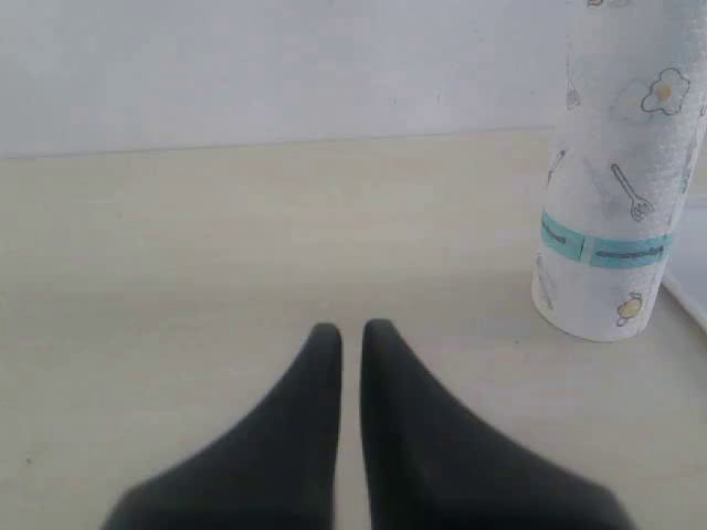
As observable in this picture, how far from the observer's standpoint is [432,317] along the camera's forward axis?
39.6 centimetres

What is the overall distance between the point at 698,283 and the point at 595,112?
0.633ft

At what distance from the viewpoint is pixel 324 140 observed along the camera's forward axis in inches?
26.89

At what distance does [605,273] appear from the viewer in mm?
342

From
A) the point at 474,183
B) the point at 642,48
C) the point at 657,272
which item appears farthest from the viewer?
the point at 474,183

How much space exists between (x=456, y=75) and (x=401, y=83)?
6.5 cm

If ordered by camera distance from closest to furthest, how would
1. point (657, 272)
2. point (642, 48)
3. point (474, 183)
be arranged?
1. point (642, 48)
2. point (657, 272)
3. point (474, 183)

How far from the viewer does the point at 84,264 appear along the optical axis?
478 millimetres

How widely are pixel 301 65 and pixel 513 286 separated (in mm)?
361

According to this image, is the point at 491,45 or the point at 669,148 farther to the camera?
the point at 491,45

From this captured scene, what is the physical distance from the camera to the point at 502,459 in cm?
7.0

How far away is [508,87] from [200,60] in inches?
14.19

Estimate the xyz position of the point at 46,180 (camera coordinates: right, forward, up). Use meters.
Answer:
(-0.344, 0.622, 0.068)

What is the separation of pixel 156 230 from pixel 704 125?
441mm

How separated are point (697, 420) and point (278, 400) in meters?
0.313

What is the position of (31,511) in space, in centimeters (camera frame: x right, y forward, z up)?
(-16.7, 28.7, -14.2)

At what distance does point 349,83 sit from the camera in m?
0.639

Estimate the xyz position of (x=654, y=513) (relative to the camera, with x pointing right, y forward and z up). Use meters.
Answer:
(0.148, 0.268, -0.134)

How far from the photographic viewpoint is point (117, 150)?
2.215 feet

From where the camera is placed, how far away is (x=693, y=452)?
295 millimetres

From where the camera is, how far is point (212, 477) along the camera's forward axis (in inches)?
2.60

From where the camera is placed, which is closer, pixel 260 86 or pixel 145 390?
pixel 145 390

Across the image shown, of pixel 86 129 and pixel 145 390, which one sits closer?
pixel 145 390
